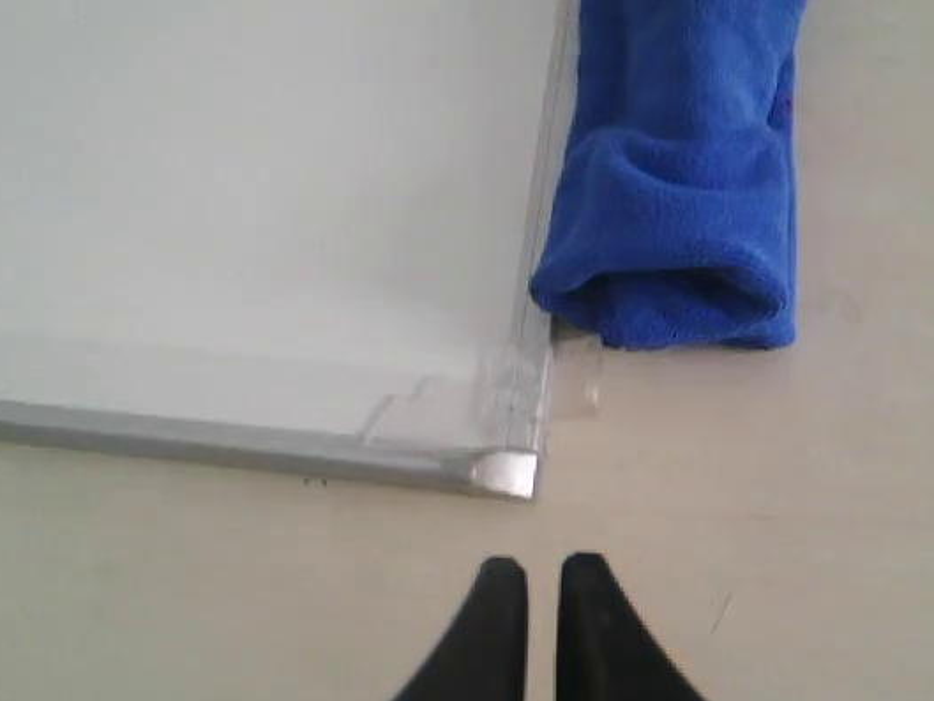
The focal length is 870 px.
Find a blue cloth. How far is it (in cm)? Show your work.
Position in the image: (685, 175)
Endpoints: (564, 169), (795, 176)
Span in the image = sqrt((795 - 564)**2 + (176 - 169)**2) = 231 px
True span ~ 7.5 cm
Distance = focal length * true span / span in the image = 870 * 7.5 / 231 = 28.2 cm
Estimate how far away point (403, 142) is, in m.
0.330
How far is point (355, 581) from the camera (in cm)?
29.5
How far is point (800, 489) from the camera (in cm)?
27.3
